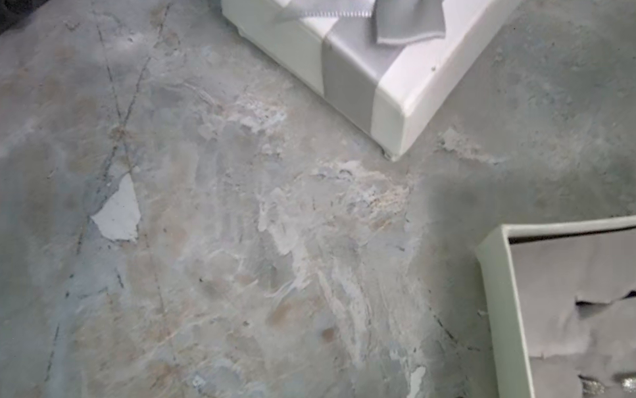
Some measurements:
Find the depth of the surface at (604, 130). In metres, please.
Around 0.157 m
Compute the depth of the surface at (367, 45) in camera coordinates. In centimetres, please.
Around 12.8 cm
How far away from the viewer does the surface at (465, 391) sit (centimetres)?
Around 13.5 cm
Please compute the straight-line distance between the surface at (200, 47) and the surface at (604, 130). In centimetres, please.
Around 15.3 cm
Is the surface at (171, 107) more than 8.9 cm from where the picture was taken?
Yes
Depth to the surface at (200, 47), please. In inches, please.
Around 7.0 in
